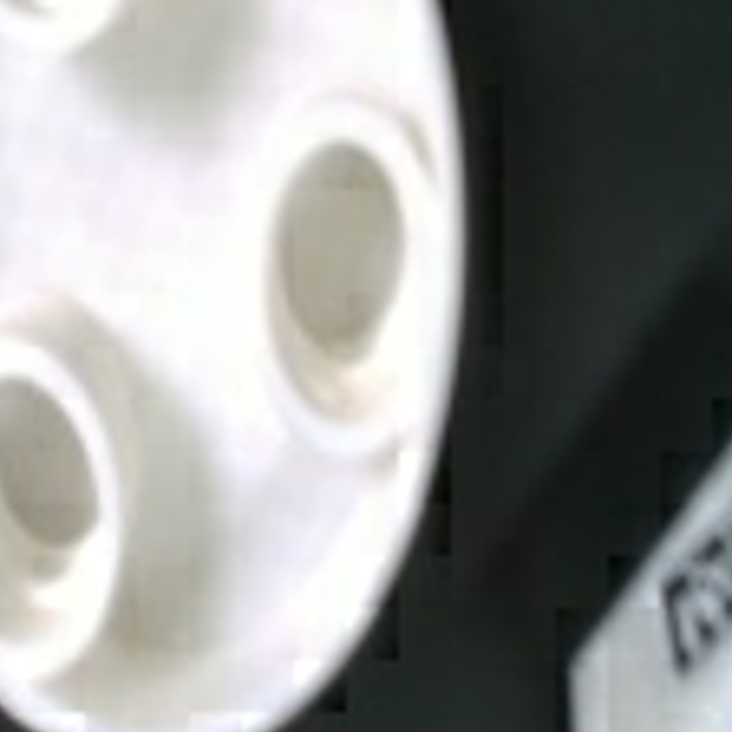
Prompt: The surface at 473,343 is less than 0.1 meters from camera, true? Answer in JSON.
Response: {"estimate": false}

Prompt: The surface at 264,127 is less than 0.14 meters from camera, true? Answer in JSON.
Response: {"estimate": false}

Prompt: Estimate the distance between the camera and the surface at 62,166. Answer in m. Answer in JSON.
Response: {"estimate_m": 0.178}

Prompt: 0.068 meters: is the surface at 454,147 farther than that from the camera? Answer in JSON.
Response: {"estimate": true}

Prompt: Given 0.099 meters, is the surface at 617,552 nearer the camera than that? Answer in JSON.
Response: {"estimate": false}

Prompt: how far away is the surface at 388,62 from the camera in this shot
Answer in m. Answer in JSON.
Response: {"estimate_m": 0.178}

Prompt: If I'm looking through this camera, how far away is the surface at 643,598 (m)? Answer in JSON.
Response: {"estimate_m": 0.200}

